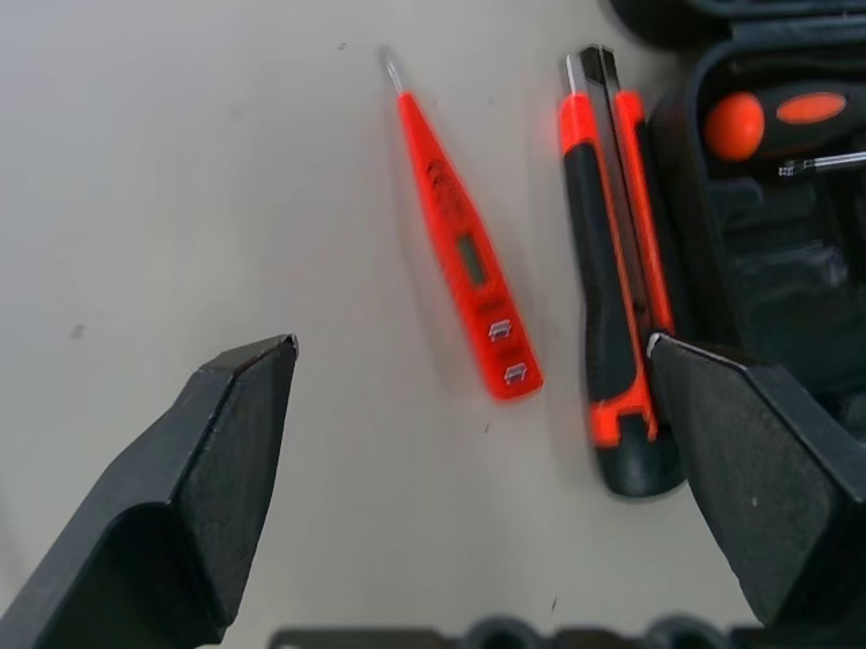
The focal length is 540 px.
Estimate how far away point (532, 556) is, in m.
0.157
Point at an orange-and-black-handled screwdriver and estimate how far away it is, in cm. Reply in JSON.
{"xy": [794, 118], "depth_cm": 17.7}
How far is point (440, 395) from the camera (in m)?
0.159
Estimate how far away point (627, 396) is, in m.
0.167
